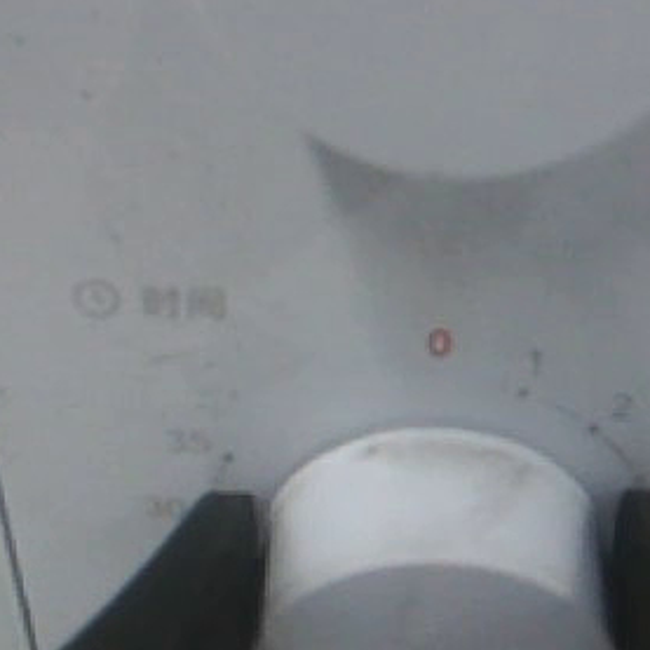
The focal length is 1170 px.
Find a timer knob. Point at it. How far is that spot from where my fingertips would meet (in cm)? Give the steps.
Where the fingertips would meet: pixel (428, 574), depth: about 12.0 cm
Timer knob: pixel (428, 625), depth: about 10.9 cm
Forward = object depth - fingertip depth = 10.9 - 12.0 = -1.1 cm
Right of the fingertips: about 0.0 cm
Down from the fingertips: about 0.2 cm
Straight-line distance = sqrt(forward^2 + right^2 + down^2) = sqrt((-1.1)^2 + 0.0^2 + 0.2^2) = 1.1 cm
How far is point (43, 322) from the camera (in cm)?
11.3
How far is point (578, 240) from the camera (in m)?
0.10
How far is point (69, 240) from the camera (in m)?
0.11
